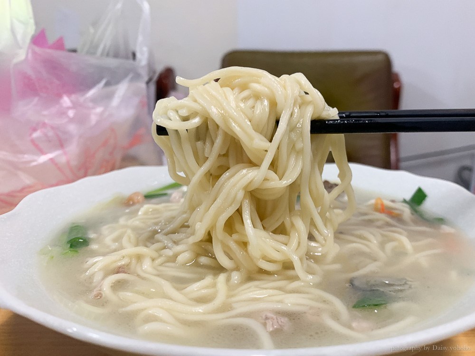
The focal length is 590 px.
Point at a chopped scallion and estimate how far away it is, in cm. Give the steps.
Position in the image: (417, 204)
Endpoints: (412, 196), (436, 223)
Size in the image = sqrt((436 - 412)^2 + (223 - 196)^2) = 36 px
Physical size: about 1.9 cm
Depth = focal length * physical size / size in the image = 590 * 1.9 / 36 = 31.1 cm
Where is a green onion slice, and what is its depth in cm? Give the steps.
Position in the image: (161, 190)
Endpoints: (145, 197), (179, 183)
Size in the image = sqrt((179 - 145)^2 + (197 - 183)^2) = 37 px
Physical size: about 2.1 cm
Depth = focal length * physical size / size in the image = 590 * 2.1 / 37 = 33.5 cm
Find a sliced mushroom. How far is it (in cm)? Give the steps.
Position in the image: (381, 284)
Endpoints: (349, 283), (413, 285)
Size in the image = sqrt((413 - 349)^2 + (285 - 283)^2) = 64 px
Physical size: about 2.5 cm
Depth = focal length * physical size / size in the image = 590 * 2.5 / 64 = 23.0 cm
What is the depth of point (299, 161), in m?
0.239
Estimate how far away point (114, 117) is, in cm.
37.1
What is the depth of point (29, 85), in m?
0.330
